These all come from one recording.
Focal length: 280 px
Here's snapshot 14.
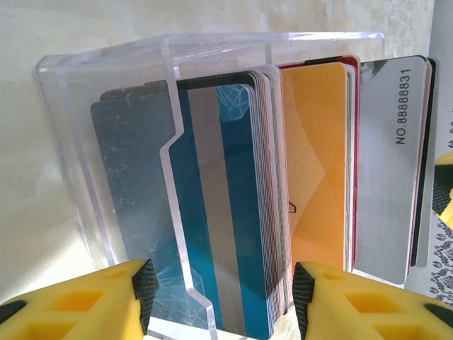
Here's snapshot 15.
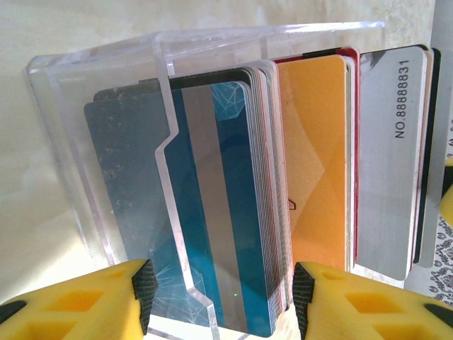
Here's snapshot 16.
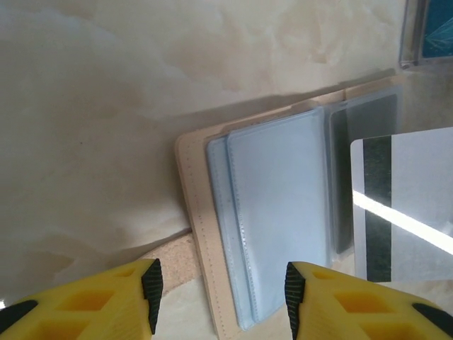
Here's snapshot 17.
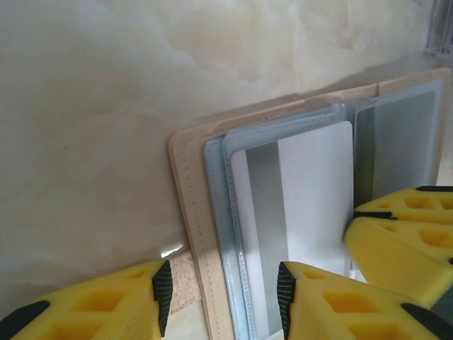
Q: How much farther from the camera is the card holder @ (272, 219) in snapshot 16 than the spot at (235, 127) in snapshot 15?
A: 2.4 inches
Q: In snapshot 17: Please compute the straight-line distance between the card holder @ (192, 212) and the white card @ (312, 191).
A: around 1.9 inches
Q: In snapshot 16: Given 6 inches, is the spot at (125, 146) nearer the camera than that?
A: yes
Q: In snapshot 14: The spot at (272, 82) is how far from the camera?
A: around 3.1 inches
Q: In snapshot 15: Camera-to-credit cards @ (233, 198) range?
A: around 3.2 inches
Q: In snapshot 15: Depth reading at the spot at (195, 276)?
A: around 3.7 inches
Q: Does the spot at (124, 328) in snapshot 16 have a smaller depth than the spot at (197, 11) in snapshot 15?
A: yes
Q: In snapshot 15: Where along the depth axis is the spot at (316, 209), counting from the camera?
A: around 3.9 inches
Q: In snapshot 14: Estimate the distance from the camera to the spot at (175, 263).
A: around 3.6 inches
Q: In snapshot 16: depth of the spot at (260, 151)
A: around 4.9 inches
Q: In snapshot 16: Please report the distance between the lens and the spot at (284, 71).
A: around 5.1 inches
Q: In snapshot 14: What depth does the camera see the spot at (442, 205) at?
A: around 4.4 inches
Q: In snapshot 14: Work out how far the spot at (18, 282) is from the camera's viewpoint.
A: around 3.6 inches
